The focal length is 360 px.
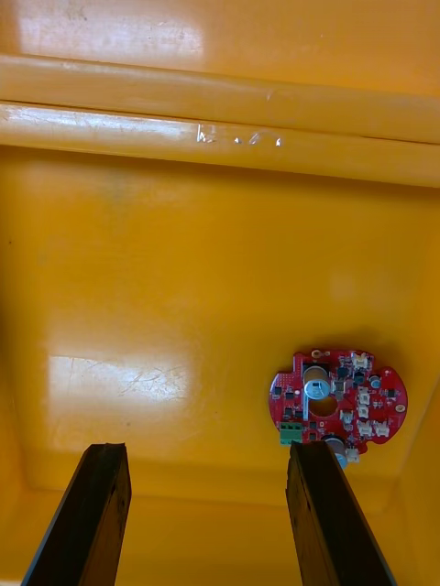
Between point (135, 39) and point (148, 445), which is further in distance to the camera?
point (148, 445)

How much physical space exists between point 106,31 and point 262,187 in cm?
11.0

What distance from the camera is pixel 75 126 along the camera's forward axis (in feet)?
0.44

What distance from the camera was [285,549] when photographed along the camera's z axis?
10.78 inches

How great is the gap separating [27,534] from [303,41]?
368 millimetres

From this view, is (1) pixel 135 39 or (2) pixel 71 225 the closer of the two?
(1) pixel 135 39

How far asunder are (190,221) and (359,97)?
0.358ft

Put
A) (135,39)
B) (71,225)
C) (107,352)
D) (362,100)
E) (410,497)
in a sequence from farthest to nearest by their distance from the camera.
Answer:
(410,497) → (107,352) → (71,225) → (135,39) → (362,100)

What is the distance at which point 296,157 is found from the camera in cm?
13.8

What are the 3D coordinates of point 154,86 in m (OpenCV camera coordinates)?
(-0.021, -0.072, 0.130)

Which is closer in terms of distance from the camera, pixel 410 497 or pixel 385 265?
pixel 385 265

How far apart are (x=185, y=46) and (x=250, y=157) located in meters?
0.09

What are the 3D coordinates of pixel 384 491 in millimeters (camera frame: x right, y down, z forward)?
(141, 168, 289)

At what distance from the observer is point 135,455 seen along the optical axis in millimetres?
278

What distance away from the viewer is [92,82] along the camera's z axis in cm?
12.9

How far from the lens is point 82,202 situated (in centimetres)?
20.7

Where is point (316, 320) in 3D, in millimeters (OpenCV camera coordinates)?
(68, 24, 233)

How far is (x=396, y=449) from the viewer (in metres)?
0.27

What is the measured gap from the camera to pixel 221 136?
0.445ft

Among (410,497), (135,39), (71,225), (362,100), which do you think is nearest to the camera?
(362,100)

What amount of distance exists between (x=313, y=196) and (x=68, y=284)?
158 mm

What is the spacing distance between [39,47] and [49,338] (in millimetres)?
169

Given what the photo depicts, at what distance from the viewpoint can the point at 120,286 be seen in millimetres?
226
